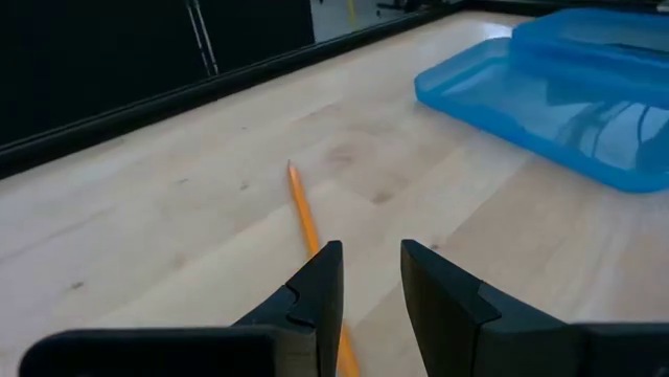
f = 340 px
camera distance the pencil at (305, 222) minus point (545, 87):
-11.8 cm.
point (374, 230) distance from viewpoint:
20.4 cm.
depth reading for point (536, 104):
30.7 cm.
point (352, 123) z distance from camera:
31.5 cm.
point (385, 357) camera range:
14.6 cm.
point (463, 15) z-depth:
60.1 cm.
